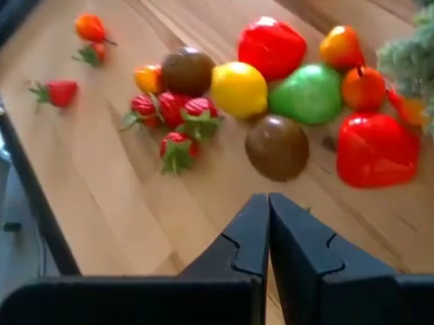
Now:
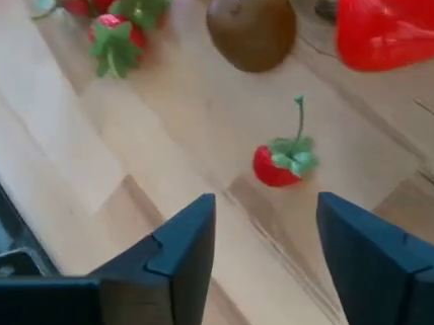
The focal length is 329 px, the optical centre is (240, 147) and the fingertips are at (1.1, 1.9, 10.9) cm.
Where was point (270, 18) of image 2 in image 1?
[290, 147]
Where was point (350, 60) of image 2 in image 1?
[346, 179]
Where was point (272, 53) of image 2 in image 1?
[290, 169]
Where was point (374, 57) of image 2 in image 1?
[363, 178]
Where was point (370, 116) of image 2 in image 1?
[361, 221]
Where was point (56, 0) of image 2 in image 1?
[136, 117]
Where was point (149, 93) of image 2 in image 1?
[196, 189]
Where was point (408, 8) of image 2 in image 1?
[385, 149]
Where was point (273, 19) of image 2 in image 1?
[292, 148]
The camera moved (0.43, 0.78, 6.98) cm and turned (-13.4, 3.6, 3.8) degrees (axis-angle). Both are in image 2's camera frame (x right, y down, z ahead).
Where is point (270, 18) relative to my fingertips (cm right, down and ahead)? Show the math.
Same point in image 1: (290, 147)
Lens distortion: small
Corrected for the turn = (290, 147) rotated by (13.4, -3.6, -3.8) degrees = (267, 66)
Disparity in y = 66 - 18 = 48 px
Pixels from centre = 66 - 147 = -81 px
Depth = (focal length * move down - pixels from centre * move ahead) / disparity = (329 * 0.78 - (-81) * 6.98) / 48 = (256.62 - (-565.38)) / 48 = 822 / 48 = 17.1 cm
Right of the camera = (x - centre x) * depth / focal length = (270 - 240) * 17.1 / 329 = 1.6 cm
Down from the camera = (y - centre y) * depth / focal length = (18 - 147) * 17.1 / 329 = -6.7 cm
Offset = (right, down, depth) - fingertips = (1.6, -6.7, 17.1) - (1.1, 1.9, 10.9) = (0.5, -8.6, 6.2) cm
Between the fingers? no
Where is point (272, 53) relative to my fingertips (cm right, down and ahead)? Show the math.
Same point in image 1: (290, 169)
Lens distortion: small
Corrected for the turn = (290, 169) rotated by (13.4, -3.6, -3.8) degrees = (268, 89)
Disparity in y = 89 - 53 = 36 px
Pixels from centre = 89 - 147 = -58 px
Depth = (focal length * move down - pixels from centre * move ahead) / disparity = (329 * 0.78 - (-58) * 6.98) / 36 = (256.62 - (-404.84)) / 36 = 661.46 / 36 = 18.4 cm
Right of the camera = (x - centre x) * depth / focal length = (272 - 240) * 18.4 / 329 = 1.8 cm
Down from the camera = (y - centre y) * depth / focal length = (53 - 147) * 18.4 / 329 = -5.3 cm
Offset = (right, down, depth) - fingertips = (1.8, -5.3, 18.4) - (1.1, 1.9, 10.9) = (0.7, -7.2, 7.5) cm
Between the fingers? no
